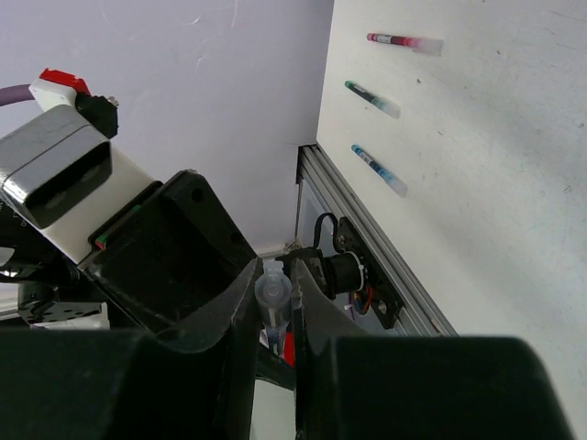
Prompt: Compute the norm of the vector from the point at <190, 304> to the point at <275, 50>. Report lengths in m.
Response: Roughly 0.566 meters.

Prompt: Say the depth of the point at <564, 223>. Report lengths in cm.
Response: Roughly 26.6 centimeters.

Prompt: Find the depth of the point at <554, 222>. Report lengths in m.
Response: Roughly 0.273 meters.

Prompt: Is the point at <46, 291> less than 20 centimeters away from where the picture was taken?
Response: No.

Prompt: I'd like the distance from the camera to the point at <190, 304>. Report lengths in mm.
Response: Roughly 190 millimeters.

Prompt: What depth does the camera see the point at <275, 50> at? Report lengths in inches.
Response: Roughly 24.9 inches.

